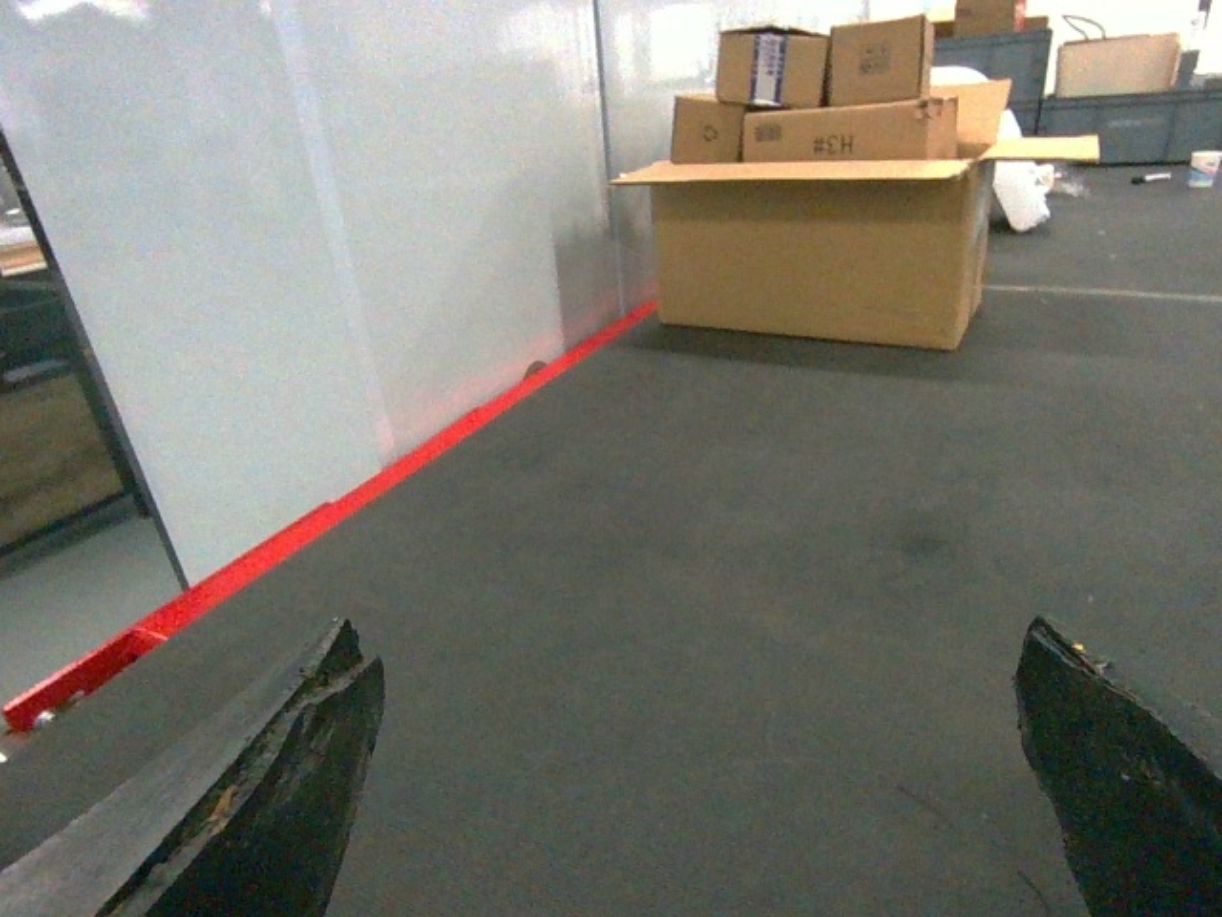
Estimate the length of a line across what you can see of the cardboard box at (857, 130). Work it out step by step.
Real span ≈ 29.3 cm
Endpoints: (744, 134), (956, 127)
Span in the image = √((956 - 744)² + (134 - 127)²) = 212 px
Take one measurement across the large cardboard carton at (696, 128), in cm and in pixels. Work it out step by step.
Real span ≈ 10.4 cm
Endpoints: (672, 127), (741, 132)
Span in the image = √((741 - 672)² + (132 - 127)²) = 69 px
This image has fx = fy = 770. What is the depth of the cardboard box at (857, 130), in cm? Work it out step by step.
Distance from the camera = focal length × real span / span in the image = 770 × 29.3 / 212 = 106.4 cm
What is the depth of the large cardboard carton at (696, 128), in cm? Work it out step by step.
Distance from the camera = focal length × real span / span in the image = 770 × 10.4 / 69 = 116.1 cm
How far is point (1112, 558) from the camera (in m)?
0.608
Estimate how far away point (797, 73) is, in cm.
104.6
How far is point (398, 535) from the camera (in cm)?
73.4
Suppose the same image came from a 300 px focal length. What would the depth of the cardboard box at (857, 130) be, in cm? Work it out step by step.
Distance from the camera = focal length × real span / span in the image = 300 × 29.3 / 212 = 41.5 cm
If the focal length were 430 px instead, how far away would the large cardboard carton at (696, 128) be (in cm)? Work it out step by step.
Distance from the camera = focal length × real span / span in the image = 430 × 10.4 / 69 = 64.8 cm
